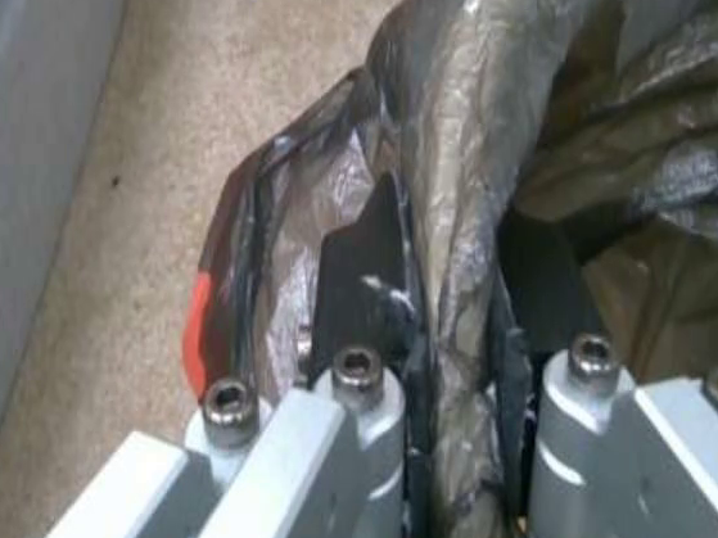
camera-to-point (22,394) distance	20.0 inches.
point (135,252) depth (from camera)	22.6 inches.
est. distance point (22,39) to point (330,40)	13.5 inches.
